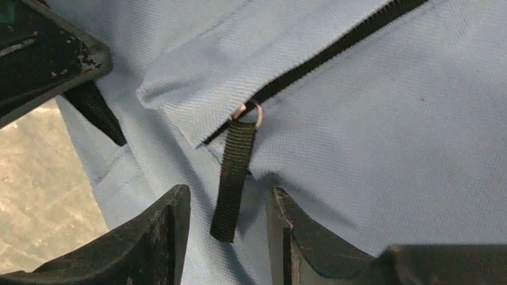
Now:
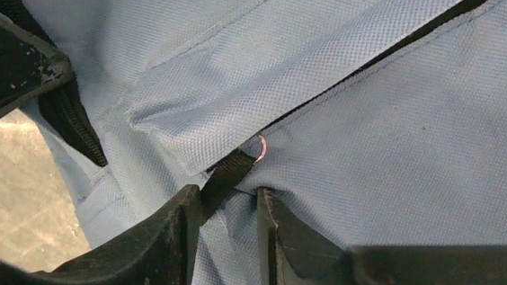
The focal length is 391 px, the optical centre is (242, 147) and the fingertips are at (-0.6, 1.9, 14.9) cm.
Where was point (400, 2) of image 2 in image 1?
out of view
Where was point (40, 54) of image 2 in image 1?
[80, 43]
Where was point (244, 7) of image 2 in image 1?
out of view
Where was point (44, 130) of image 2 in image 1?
[75, 112]
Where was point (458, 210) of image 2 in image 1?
[463, 182]
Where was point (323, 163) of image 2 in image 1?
[322, 136]
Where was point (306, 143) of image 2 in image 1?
[305, 115]
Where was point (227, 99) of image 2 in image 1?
[228, 70]
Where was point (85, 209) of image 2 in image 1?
[103, 188]
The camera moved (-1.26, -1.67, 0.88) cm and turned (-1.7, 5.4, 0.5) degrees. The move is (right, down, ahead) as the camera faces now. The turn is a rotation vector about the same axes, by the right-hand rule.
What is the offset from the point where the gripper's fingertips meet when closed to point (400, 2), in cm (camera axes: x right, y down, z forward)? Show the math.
Match in image 1: out of view, so can't triangulate
Depth ≈ 13.0 cm
Right of the camera = (x − centre x) × depth / focal length = (400 − 242) × 13.0 / 391 = 5.3 cm
Down from the camera = (y − centre y) × depth / focal length = (2 − 147) × 13.0 / 391 = -4.8 cm
From the fingertips = (right, down, depth) − fingertips = (5.3, -4.8, 13.0) − (-0.6, 1.9, 14.9) = (5.9, -6.7, -1.9) cm
Is that point where the fingertips would close? no
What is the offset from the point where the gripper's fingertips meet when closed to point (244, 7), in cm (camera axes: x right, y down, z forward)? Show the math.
Match in image 1: out of view, so can't triangulate
Depth ≈ 15.6 cm
Right of the camera = (x − centre x) × depth / focal length = (244 − 242) × 15.6 / 391 = 0.1 cm
Down from the camera = (y − centre y) × depth / focal length = (7 − 147) × 15.6 / 391 = -5.6 cm
From the fingertips = (right, down, depth) − fingertips = (0.1, -5.6, 15.6) − (-0.6, 1.9, 14.9) = (0.7, -7.5, 0.7) cm
Is that point where the fingertips would close? no
